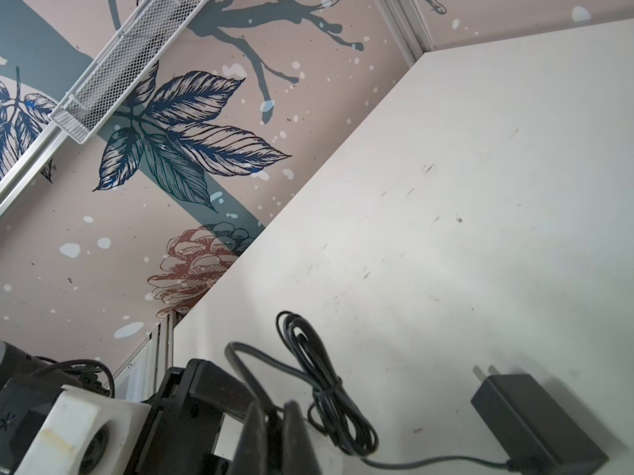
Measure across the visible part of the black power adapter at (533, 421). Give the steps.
Actual size ~ 4.0 cm
Edges: (504, 449), (555, 401)
Apparent size = sqrt((555 - 504)**2 + (449 - 401)**2) = 70 px
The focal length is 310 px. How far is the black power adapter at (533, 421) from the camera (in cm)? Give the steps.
Depth = focal length * actual size / apparent size = 310 * 4.0 / 70 = 17.7 cm
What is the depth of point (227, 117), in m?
0.593
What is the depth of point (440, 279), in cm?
29.6
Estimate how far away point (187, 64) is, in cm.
54.5
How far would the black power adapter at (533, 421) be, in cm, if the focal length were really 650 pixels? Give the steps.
Depth = focal length * actual size / apparent size = 650 * 4.0 / 70 = 37.1 cm
